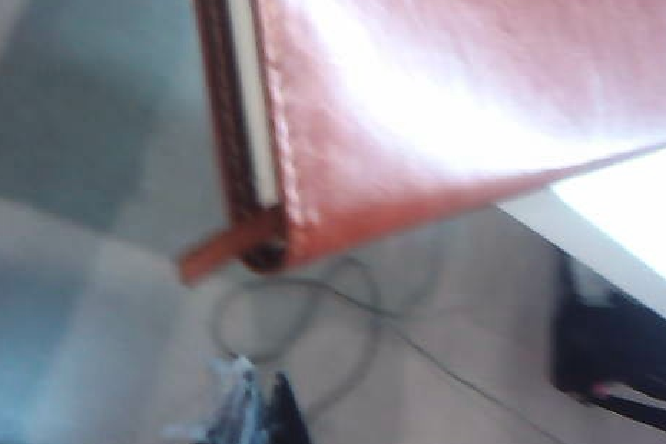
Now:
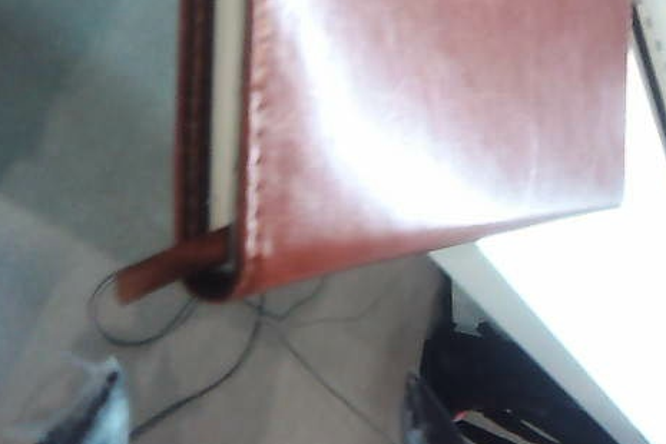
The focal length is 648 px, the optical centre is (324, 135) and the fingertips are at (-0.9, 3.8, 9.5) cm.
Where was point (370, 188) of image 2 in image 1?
[413, 146]
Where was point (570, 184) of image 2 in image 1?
[647, 116]
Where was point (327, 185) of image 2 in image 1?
[365, 149]
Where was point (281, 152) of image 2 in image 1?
[312, 123]
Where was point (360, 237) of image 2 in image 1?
[411, 195]
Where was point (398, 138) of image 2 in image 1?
[437, 93]
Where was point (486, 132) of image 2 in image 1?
[535, 76]
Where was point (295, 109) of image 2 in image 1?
[319, 81]
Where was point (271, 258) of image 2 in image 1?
[321, 226]
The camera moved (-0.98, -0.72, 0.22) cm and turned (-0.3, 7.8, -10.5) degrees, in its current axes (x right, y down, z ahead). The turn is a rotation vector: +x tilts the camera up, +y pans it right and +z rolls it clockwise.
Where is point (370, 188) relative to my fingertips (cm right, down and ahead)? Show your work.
Match in image 1: (413, 146)
Lens distortion: small
With the camera's turn undone = (413, 146) rotated by (0.3, -7.8, 10.5) degrees = (322, 150)
Parallax in x = 322 - 370 = -48 px
Pixels from centre = 322 - 324 = -2 px
Depth = (focal length · move right - pixels from centre · move ahead) / parallax = (648 · (-0.98) - (-2) · 0.22) / (-48) = (-635.04 - (-0.44)) / (-48) = -634.6 / (-48) = 13.2 cm
Right of the camera = (x - centre x) · depth / focal length = (370 - 324) · 13.2 / 648 = 0.9 cm
Down from the camera = (y - centre y) · depth / focal length = (188 - 135) · 13.2 / 648 = 1.1 cm
Offset = (right, down, depth) - fingertips = (0.9, 1.1, 13.2) - (-0.9, 3.8, 9.5) = (1.8, -2.7, 3.7) cm
Would closing now pinch that exact spot? no
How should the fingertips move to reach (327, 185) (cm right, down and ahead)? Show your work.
Match in image 1: (365, 149)
Lens distortion: small
With the camera's turn undone = (365, 149) rotated by (0.3, -7.8, 10.5) degrees = (274, 145)
Parallax in x = 274 - 327 = -53 px
Pixels from centre = 274 - 324 = -50 px
Depth = (focal length · move right - pixels from centre · move ahead) / parallax = (648 · (-0.98) - (-50) · 0.22) / (-53) = (-635.04 - (-11)) / (-53) = -624.04 / (-53) = 11.8 cm
Right of the camera = (x - centre x) · depth / focal length = (327 - 324) · 11.8 / 648 = 0.1 cm
Down from the camera = (y - centre y) · depth / focal length = (185 - 135) · 11.8 / 648 = 0.9 cm
Offset = (right, down, depth) - fingertips = (0.1, 0.9, 11.8) - (-0.9, 3.8, 9.5) = (1.0, -2.9, 2.3) cm
Would closing now pinch that exact spot? no
